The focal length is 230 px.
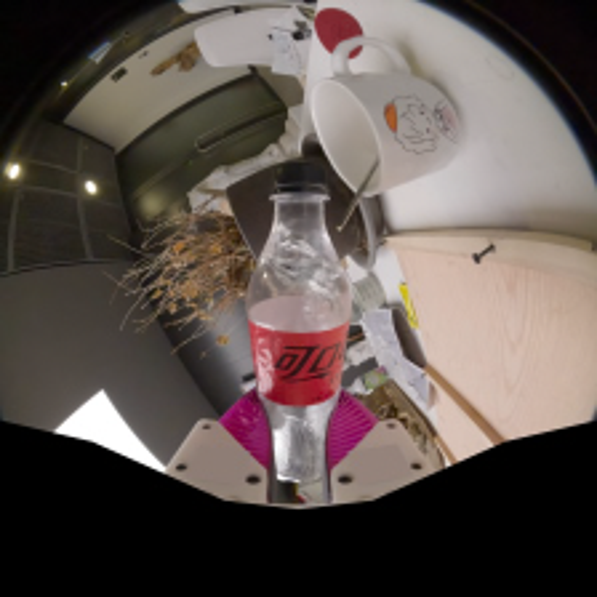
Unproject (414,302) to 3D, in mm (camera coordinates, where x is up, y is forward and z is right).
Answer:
(-9, 359, 192)

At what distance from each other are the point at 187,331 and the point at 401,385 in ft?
8.250

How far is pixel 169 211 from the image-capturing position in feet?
8.373

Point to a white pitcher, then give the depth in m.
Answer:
[382,121], 0.084 m

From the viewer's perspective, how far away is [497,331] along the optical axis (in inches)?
6.44

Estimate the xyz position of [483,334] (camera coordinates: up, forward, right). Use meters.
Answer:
(-0.040, 0.189, 0.198)

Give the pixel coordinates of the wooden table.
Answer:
(521,334)

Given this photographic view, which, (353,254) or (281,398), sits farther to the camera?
(353,254)

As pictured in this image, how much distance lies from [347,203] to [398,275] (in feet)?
0.508

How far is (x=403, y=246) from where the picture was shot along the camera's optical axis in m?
0.277

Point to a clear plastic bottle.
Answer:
[297, 321]

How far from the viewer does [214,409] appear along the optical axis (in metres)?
2.735

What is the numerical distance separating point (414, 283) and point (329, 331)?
28.7cm

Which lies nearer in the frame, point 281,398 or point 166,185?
point 281,398

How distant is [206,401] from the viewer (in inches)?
104.98

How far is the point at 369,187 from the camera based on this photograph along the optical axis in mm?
141

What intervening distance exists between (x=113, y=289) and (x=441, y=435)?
9.137 feet

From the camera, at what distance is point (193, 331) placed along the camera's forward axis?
8.431ft

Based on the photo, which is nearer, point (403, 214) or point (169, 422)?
point (403, 214)

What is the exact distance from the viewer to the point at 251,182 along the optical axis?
32.1 cm
